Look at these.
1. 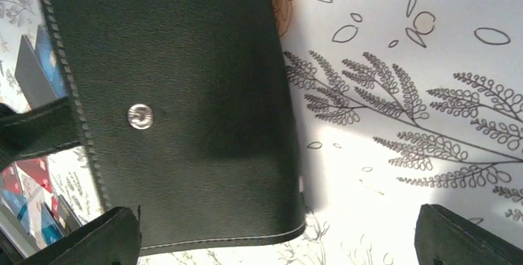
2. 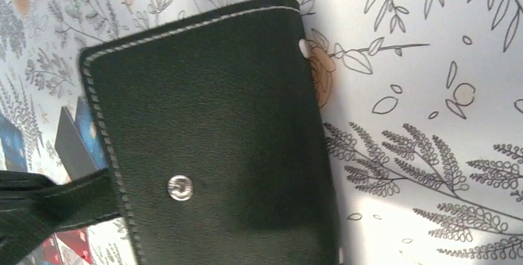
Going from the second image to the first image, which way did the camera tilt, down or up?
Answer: Down
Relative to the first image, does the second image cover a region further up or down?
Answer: Up
